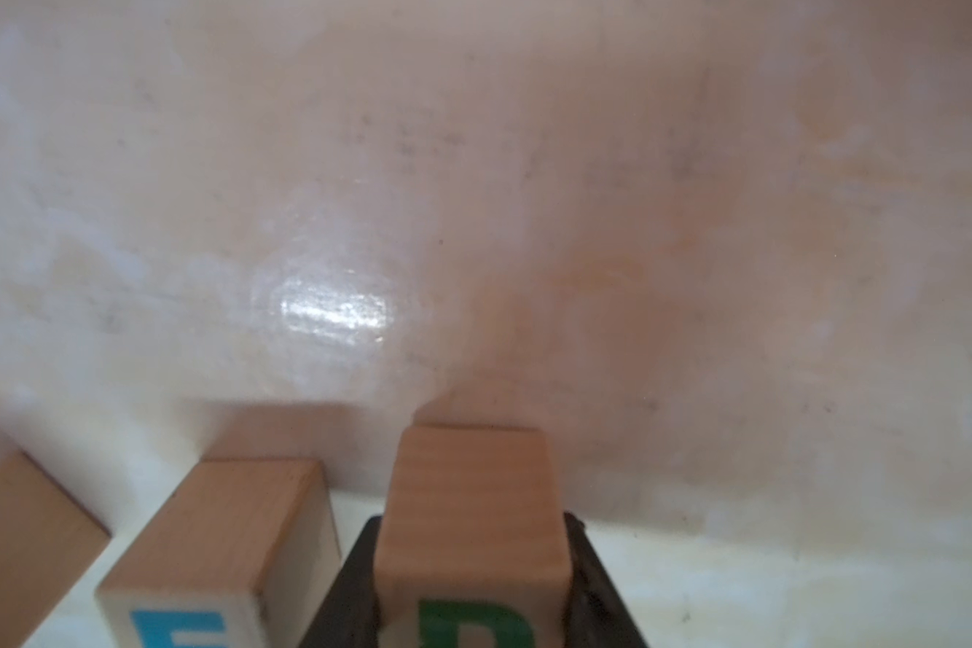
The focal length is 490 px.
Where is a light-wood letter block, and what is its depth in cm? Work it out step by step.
Location: (473, 567)
Opposite edges: (375, 560), (571, 566)
Span in pixels = √((571 − 375)² + (566 − 560)²) = 196 px
Physical span ≈ 2.9 cm
Distance = focal length × physical span / span in pixels = 490 × 2.9 / 196 = 7.2 cm
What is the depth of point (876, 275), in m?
0.085
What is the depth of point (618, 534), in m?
0.106
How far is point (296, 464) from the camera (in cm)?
10.4
